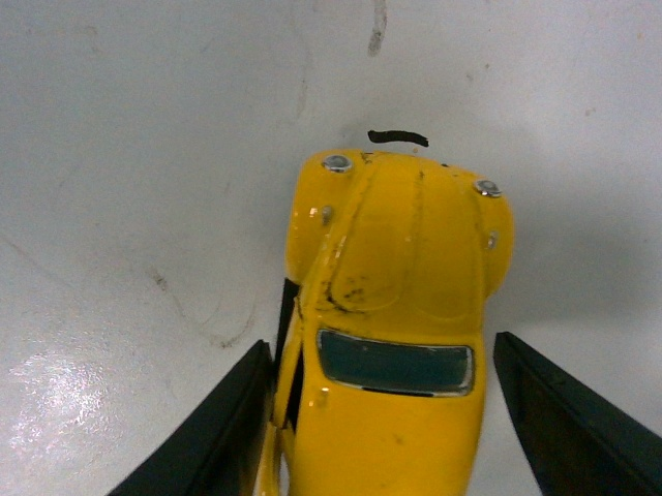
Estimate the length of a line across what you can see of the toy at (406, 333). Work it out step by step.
Actual size ~ 3.9 cm
Endpoints: (291, 319), (483, 343)
Size in pixels = sqrt((483 - 291)**2 + (343 - 319)**2) = 193 px
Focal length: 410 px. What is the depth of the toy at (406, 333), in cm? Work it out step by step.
Depth = focal length * actual size / size in pixels = 410 * 3.9 / 193 = 8.3 cm
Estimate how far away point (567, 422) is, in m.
0.070
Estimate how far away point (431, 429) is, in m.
0.077
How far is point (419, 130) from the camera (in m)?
0.100
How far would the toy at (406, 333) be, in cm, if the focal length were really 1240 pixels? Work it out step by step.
Depth = focal length * actual size / size in pixels = 1240 * 3.9 / 193 = 25.1 cm
